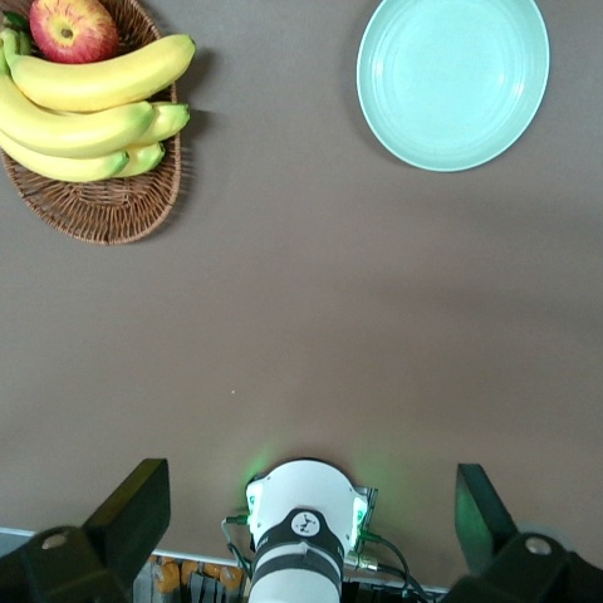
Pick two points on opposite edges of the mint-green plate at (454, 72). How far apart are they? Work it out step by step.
True size ≈ 19.8 cm
Edges: (357, 86), (545, 86)
Size in pixels = 545 - 357 = 188 px
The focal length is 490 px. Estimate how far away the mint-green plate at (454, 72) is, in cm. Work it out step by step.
Distance from the camera = focal length · true size / size in pixels = 490 · 19.8 / 188 = 51.6 cm
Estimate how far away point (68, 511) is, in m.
0.792
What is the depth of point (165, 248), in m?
0.612
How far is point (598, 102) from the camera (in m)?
0.532
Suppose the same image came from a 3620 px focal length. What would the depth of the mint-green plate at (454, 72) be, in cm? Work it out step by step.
Distance from the camera = focal length · true size / size in pixels = 3620 · 19.8 / 188 = 381.3 cm
